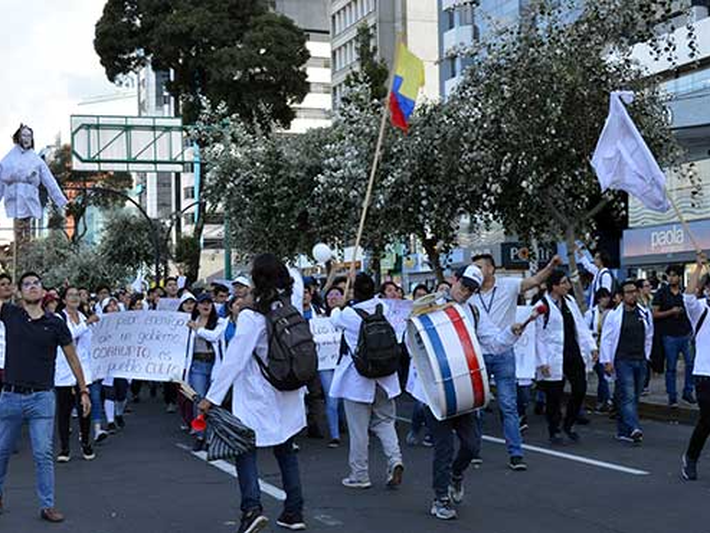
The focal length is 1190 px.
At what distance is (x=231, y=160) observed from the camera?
32.9 metres

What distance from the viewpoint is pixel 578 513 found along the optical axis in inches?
338

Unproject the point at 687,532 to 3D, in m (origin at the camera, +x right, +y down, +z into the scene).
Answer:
(2.20, 1.76, 7.92)

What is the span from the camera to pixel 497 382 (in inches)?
417

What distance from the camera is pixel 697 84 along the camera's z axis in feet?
113

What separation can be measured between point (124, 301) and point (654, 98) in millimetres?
9759

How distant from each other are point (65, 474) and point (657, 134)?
12112mm

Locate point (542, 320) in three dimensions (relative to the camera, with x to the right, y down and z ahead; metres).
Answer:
(2.00, 0.58, 12.75)

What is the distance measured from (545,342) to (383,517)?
447 cm

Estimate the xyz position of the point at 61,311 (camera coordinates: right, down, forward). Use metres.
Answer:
(-3.21, 0.50, 12.96)

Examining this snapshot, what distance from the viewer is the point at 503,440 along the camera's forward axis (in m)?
12.8

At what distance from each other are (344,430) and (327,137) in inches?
696

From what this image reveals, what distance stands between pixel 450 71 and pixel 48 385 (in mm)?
44475

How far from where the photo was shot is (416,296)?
56.4 ft

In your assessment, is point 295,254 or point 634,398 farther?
point 295,254

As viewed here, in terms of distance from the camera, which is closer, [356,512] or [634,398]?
[356,512]

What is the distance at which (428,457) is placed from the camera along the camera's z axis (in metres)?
11.5

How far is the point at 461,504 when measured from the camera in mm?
8913

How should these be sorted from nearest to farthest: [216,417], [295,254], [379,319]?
[216,417] < [379,319] < [295,254]

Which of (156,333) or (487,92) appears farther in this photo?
(487,92)

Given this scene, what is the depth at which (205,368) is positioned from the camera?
533 inches

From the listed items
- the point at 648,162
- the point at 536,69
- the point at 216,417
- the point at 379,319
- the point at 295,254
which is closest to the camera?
the point at 216,417

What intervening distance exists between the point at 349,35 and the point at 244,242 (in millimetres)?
41899
